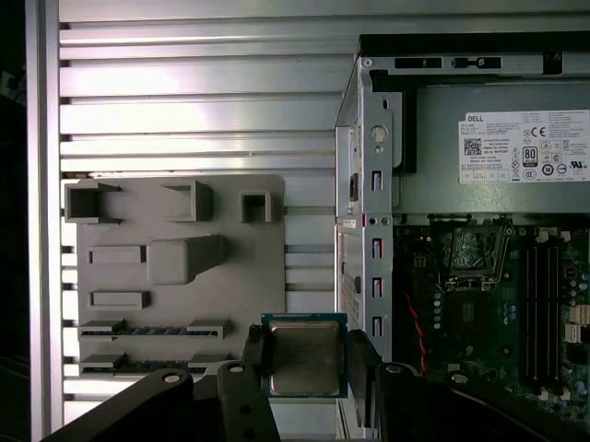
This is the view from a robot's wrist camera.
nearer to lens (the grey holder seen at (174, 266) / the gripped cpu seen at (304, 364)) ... the gripped cpu
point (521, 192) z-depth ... 0.217 meters
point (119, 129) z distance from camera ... 0.385 meters
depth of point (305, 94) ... 0.377 meters
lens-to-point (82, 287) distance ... 0.381 meters
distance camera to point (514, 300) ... 0.356 meters
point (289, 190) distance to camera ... 0.379 meters
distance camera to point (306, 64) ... 0.376 meters
